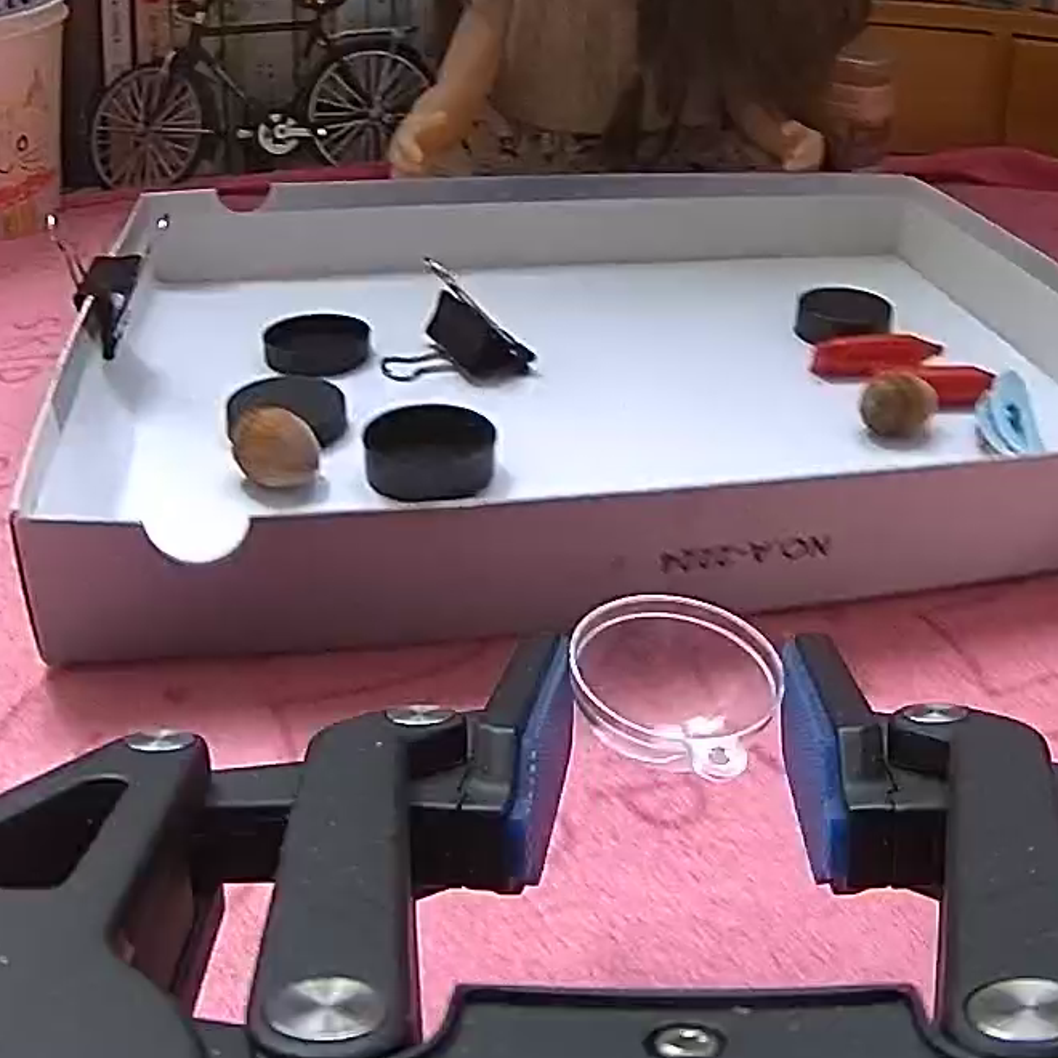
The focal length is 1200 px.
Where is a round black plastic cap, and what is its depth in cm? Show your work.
Pixel: (420, 452)
Edges: (364, 453), (494, 453)
Apparent size = 494 - 364 = 130 px
Physical size ≈ 3.2 cm
Distance = focal length * physical size / apparent size = 1200 * 3.2 / 130 = 29.5 cm
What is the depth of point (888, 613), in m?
0.264
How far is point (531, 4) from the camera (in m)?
0.485
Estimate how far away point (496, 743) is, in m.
0.108
